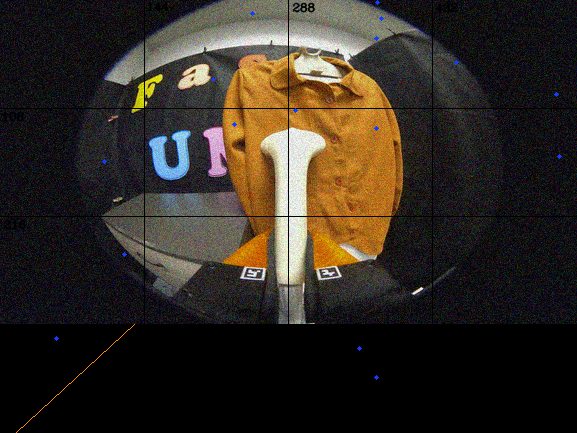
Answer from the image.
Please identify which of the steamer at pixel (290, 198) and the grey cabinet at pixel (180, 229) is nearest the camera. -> Should be the steamer.
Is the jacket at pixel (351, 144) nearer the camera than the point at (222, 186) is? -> yes
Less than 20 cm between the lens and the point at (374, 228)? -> no
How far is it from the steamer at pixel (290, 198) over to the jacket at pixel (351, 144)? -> roughly 22.5 cm
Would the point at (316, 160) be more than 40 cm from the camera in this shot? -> no
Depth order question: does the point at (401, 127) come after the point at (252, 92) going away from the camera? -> yes
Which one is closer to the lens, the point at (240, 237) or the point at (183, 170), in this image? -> Pretty sure it's the point at (240, 237).
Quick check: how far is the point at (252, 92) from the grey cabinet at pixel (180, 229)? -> About 35.4 cm.
